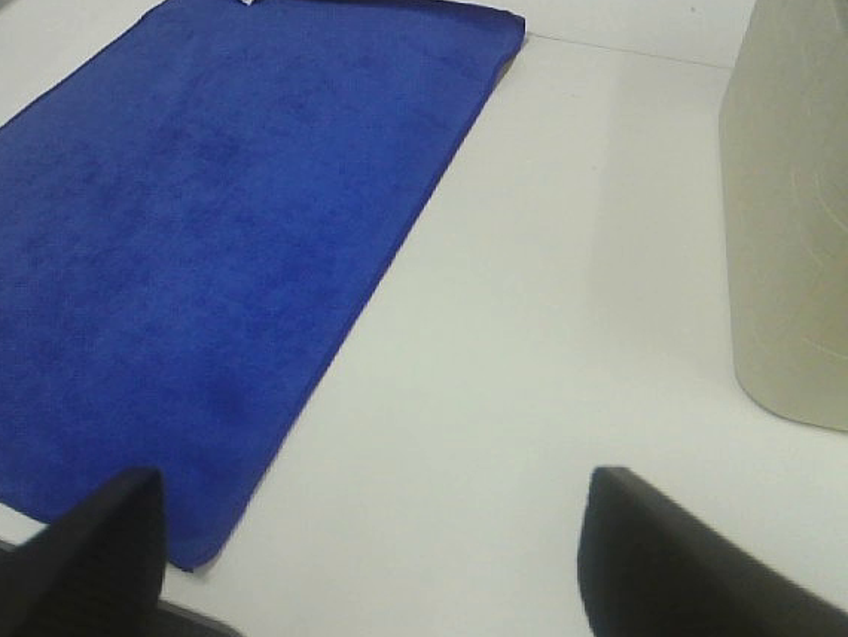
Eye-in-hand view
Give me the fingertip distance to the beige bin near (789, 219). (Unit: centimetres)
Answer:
34.5 centimetres
